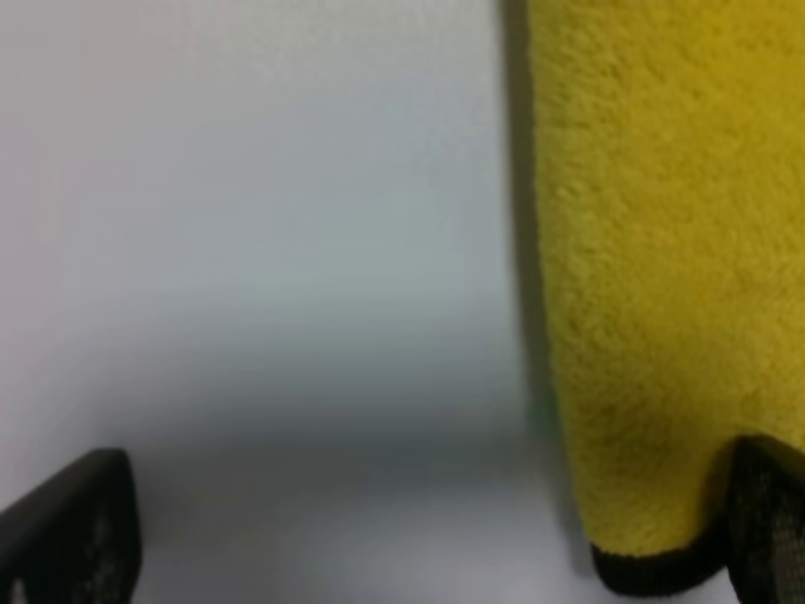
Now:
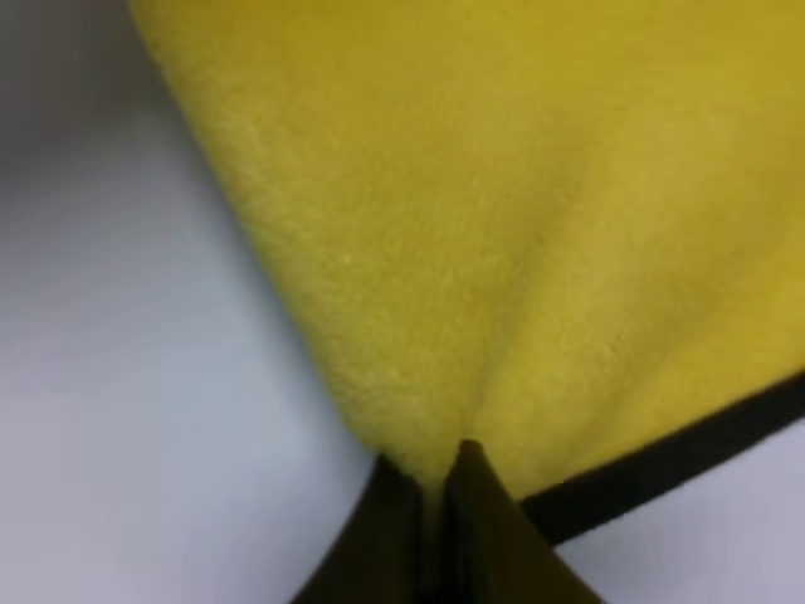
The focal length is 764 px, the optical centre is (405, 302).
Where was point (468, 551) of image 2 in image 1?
on the gripper
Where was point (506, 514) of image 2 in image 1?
on the gripper
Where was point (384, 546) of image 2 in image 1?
on the gripper
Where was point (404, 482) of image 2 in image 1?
on the gripper
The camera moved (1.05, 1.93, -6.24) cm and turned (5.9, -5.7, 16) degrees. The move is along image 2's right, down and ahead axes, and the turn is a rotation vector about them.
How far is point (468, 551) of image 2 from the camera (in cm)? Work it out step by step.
In image 1: it moves with the camera, so can't triangulate
Depth ~ 9.0 cm
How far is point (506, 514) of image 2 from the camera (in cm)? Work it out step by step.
In image 1: it moves with the camera, so can't triangulate
Depth ~ 9.4 cm
